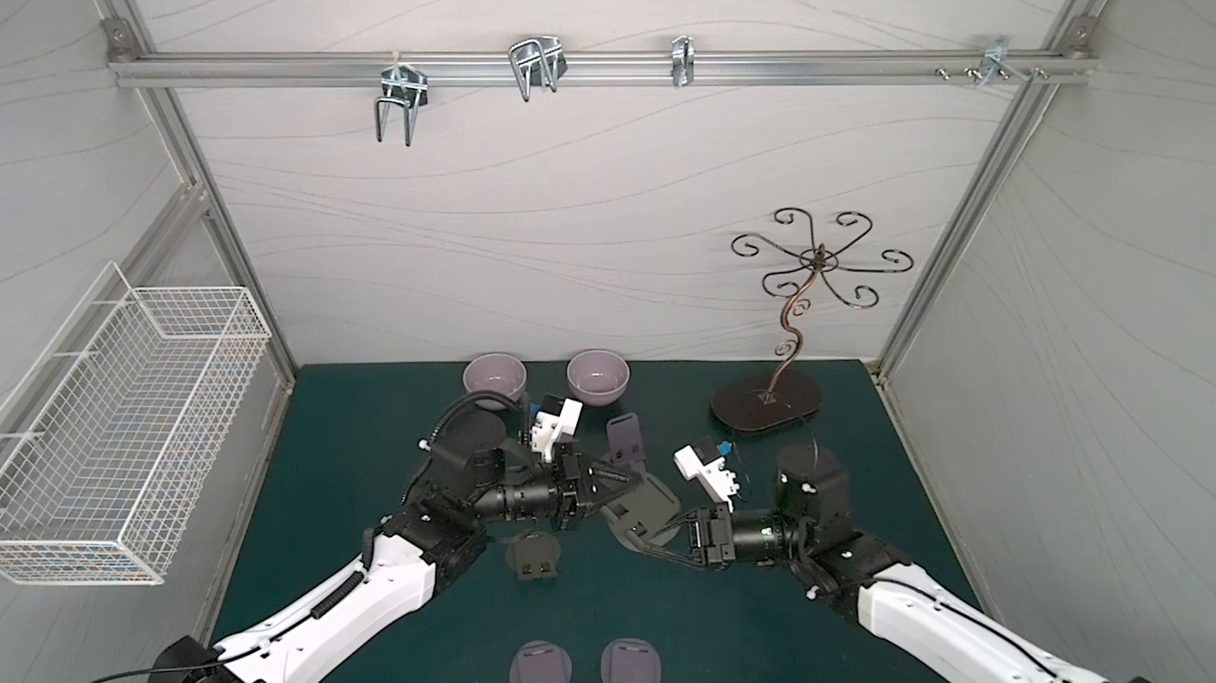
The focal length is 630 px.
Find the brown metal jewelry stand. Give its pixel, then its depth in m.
(765, 402), 1.168 m
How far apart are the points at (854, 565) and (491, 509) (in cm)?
36.1
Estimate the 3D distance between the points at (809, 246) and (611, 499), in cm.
57.4
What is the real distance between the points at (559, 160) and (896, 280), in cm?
52.6
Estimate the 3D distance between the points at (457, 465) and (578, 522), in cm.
17.4
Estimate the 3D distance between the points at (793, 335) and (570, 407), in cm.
52.4
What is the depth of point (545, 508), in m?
0.65
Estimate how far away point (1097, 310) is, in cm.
78.8
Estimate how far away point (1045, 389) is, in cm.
86.2
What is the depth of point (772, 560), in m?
0.68
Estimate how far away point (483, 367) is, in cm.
115.5
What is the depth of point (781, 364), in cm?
111.0
